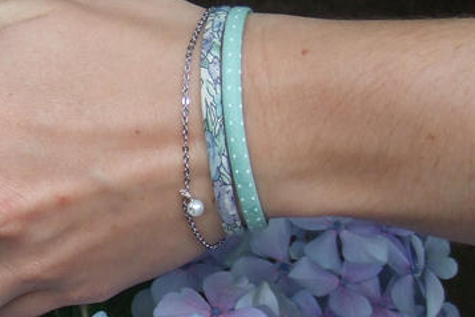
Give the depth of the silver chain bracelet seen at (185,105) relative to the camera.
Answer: 45.3 cm
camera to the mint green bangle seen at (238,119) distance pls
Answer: 44.8 cm
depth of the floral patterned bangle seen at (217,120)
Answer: 44.9 cm
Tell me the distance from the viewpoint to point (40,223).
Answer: 45.3 cm
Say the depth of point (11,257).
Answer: 46.2 cm
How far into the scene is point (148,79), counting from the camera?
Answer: 45.3 cm
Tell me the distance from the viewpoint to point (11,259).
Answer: 46.2 cm
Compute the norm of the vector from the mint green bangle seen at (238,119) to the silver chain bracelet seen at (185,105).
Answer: 1.7 cm
